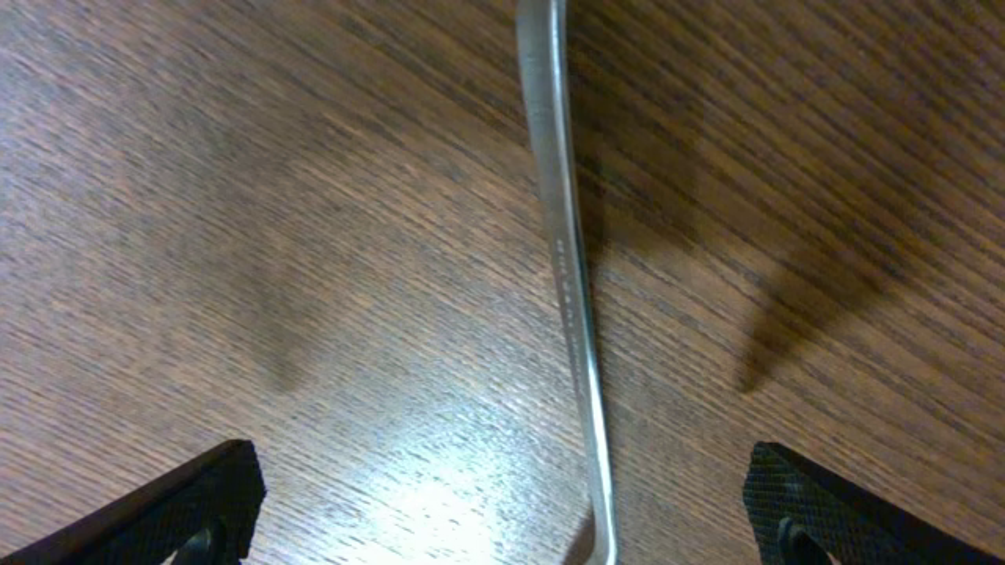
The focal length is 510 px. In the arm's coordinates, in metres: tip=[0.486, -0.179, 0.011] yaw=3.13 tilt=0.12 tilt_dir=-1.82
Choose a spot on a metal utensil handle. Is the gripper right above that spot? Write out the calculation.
Metal utensil handle: pixel (561, 250)
Spot straight below the gripper: (495, 419)
Gap right in the image ≈ 0.013 m
Gap up in the image ≈ 0.038 m
Image right, in the arm's axes = (cos(yaw), sin(yaw)) = (cos(3.13), sin(3.13)) = (-1.000, 0.012)
Image up, in the arm's axes = (-sin(yaw), cos(yaw)) = (-0.012, -1.000)
Move = gap right * image right + gap up * image up = 0.013 * (-1.000, 0.012) + 0.038 * (-0.012, -1.000) = (-0.013, -0.038) m
New position = tip + move = (0.486, -0.179) + (-0.013, -0.038) = (0.473, -0.217) m
Length of the move = sqrt((-0.013)^2 + (-0.038)^2) = 0.040 m
Lined up (within 0.02 m)? 0.040 >= 0.02, so no
